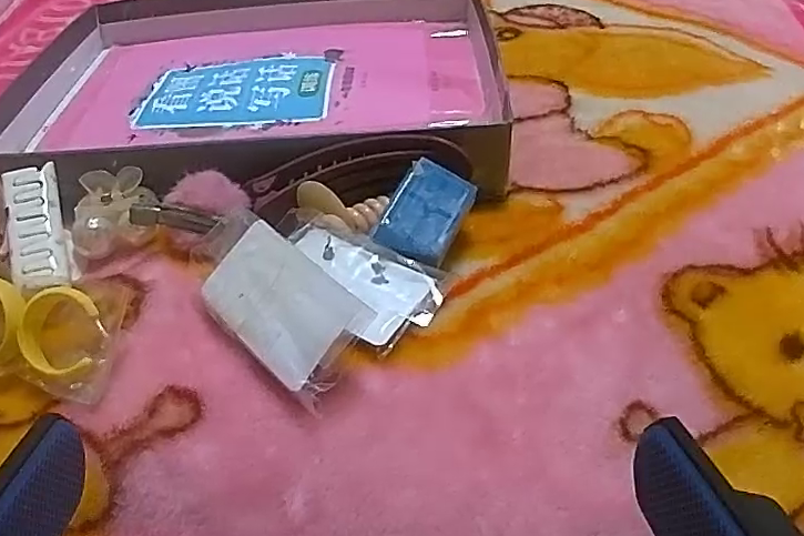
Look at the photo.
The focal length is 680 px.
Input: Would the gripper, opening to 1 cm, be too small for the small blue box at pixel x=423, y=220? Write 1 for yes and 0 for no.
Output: 1
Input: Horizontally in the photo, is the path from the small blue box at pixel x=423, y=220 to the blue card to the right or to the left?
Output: Left.
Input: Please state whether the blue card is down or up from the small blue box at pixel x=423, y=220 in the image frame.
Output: Up.
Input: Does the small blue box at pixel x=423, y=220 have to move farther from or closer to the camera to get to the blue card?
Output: Farther.
